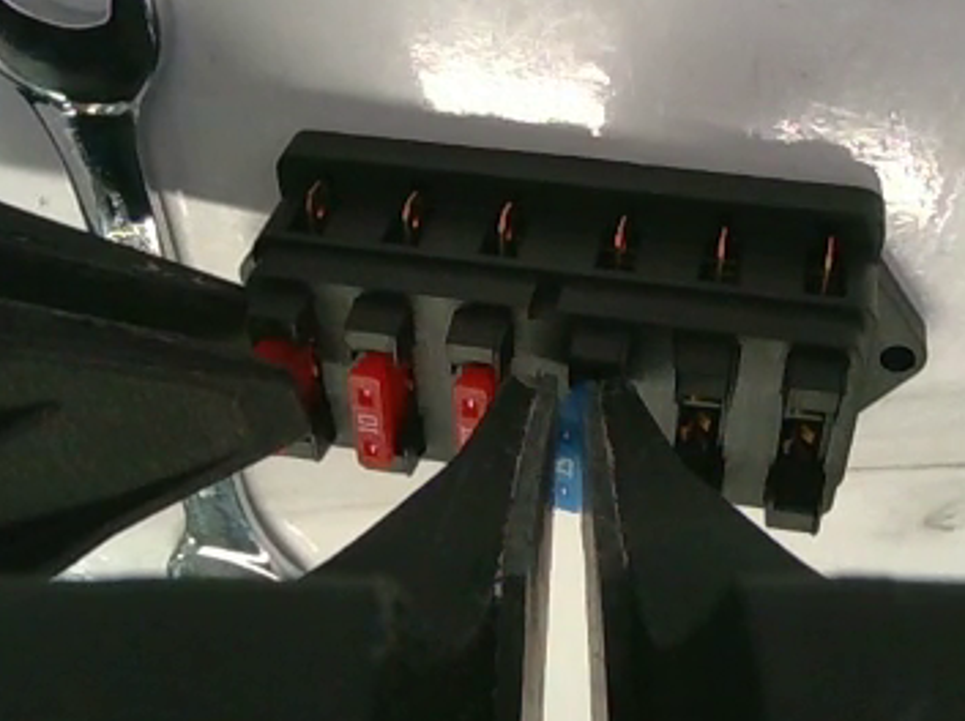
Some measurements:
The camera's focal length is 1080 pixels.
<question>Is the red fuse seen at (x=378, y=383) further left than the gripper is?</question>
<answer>yep</answer>
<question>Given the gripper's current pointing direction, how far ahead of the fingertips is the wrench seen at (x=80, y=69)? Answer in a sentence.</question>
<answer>Depth-wise, along the approach, the wrench seen at (x=80, y=69) lies in front of the fingers by 1.9 inches.</answer>
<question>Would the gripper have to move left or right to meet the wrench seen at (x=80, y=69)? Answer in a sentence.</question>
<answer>To grasp the wrench seen at (x=80, y=69), the jaws have to slide left.</answer>
